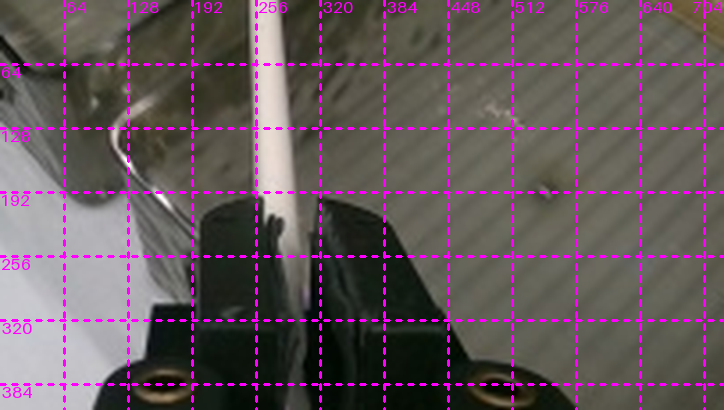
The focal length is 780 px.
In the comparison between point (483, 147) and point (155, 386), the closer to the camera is point (155, 386).
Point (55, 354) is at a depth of 24 centimeters.
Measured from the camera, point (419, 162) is 30 centimeters away.
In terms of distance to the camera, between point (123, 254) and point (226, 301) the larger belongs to point (123, 254).
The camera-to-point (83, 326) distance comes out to 25 centimeters.
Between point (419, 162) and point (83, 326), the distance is 14 centimeters.
